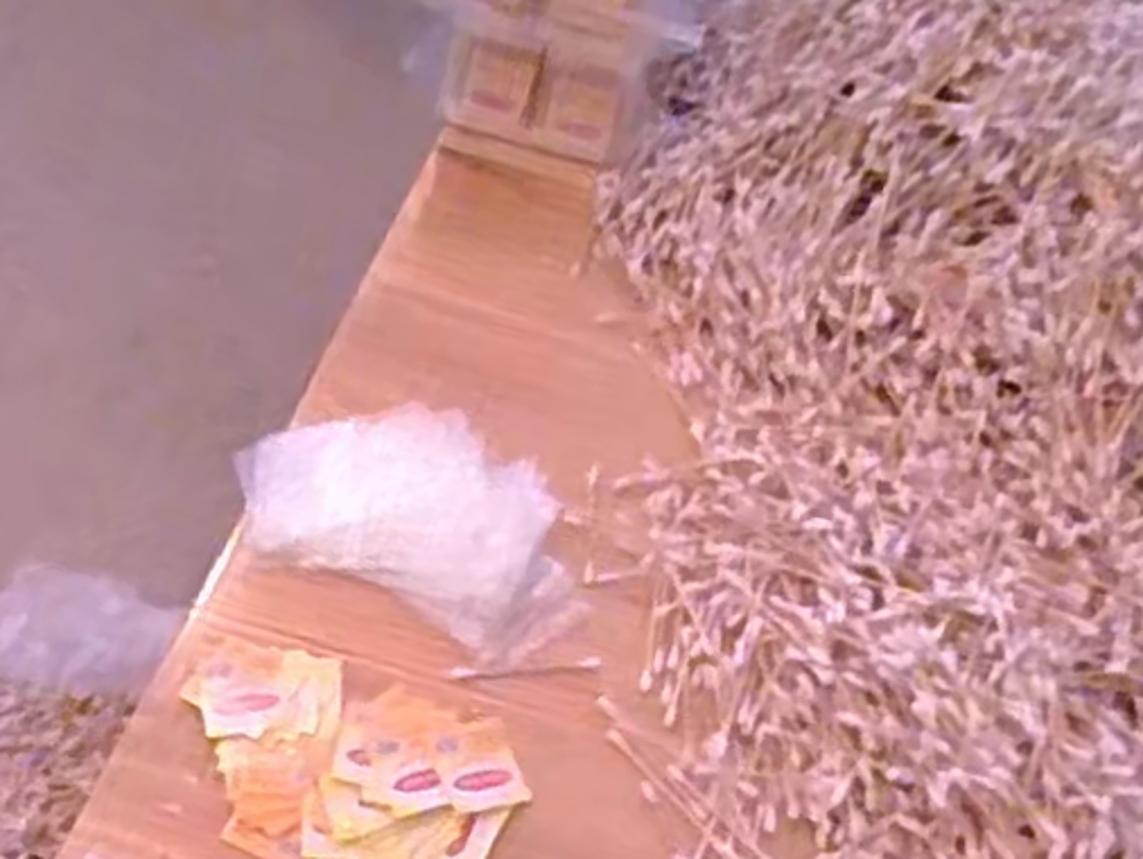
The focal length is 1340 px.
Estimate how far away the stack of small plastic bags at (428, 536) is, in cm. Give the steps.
Opposite edges: (238, 454), (571, 625)
True size ≈ 18.6 cm
Apparent size = √((571 - 238)² + (625 - 454)²) = 374 px
Depth = focal length × true size / apparent size = 1340 × 18.6 / 374 = 66.6 cm
